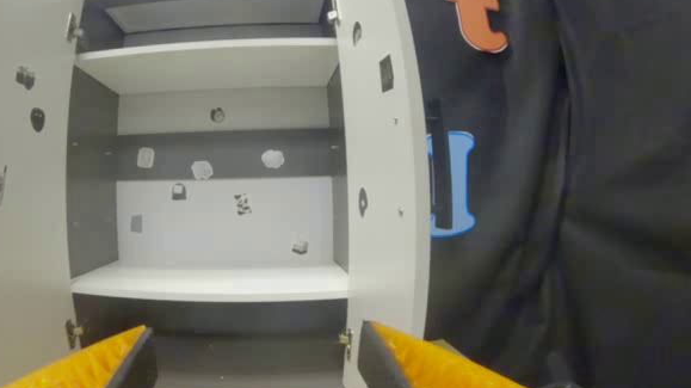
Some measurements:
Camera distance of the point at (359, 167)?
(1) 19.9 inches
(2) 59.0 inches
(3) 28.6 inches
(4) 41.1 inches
(1)

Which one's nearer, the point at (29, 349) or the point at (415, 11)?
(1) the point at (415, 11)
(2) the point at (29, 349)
(2)

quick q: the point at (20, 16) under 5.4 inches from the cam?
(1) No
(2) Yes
(1)

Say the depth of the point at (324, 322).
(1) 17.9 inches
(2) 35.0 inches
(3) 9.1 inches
(2)

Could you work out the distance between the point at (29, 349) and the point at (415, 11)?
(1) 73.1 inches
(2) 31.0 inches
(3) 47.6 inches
(3)

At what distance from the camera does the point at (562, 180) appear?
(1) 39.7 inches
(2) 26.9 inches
(1)

